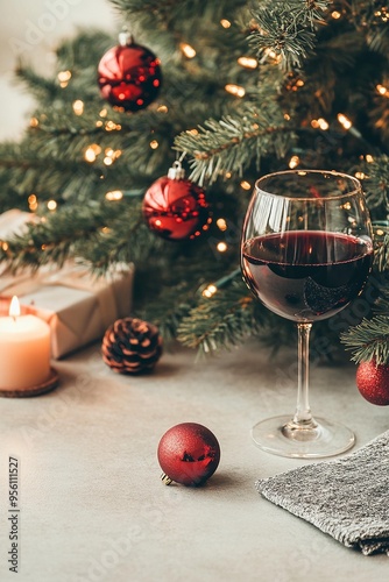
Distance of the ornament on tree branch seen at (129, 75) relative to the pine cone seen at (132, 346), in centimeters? 22.1 centimeters
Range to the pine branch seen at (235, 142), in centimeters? 104.6 centimeters
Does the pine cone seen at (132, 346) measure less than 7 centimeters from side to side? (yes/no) yes
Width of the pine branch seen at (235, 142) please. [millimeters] 43 millimeters
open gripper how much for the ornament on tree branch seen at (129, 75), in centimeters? 6.6 centimeters
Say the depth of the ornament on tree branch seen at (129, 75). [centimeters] 110.5 centimeters
